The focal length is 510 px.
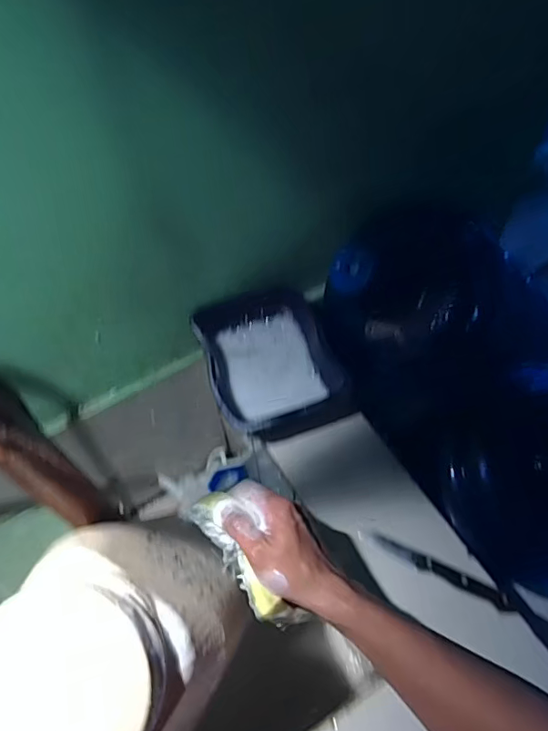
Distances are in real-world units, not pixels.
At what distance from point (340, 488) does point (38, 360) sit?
406 mm

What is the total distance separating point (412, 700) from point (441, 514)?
0.861ft

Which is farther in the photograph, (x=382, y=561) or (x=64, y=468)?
(x=382, y=561)

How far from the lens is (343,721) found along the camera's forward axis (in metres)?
0.514

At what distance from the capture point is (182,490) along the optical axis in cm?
96.4

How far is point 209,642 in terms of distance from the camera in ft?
1.237

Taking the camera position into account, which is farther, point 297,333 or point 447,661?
point 297,333

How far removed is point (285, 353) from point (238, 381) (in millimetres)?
78

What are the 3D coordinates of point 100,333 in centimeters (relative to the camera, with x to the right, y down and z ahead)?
(-22.2, -4.1, 65.2)

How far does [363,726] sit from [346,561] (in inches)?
6.28

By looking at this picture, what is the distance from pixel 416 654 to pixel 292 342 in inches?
16.88

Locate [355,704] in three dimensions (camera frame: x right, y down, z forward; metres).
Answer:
(0.084, 0.349, 0.525)

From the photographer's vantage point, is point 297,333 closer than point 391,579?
No

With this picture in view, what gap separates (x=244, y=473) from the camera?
0.988 meters

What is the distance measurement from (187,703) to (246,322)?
0.490 meters

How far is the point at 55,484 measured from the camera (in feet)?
1.259

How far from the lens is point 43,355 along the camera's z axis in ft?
2.009

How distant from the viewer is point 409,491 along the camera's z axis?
641 mm

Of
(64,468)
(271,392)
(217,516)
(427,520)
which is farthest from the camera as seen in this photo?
(271,392)

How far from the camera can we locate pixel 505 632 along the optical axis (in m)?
0.543

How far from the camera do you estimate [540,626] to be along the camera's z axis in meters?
0.698

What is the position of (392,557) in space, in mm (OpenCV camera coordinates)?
(138, 223, 591)

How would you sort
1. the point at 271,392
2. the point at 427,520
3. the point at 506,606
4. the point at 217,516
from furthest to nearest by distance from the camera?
the point at 271,392
the point at 427,520
the point at 506,606
the point at 217,516
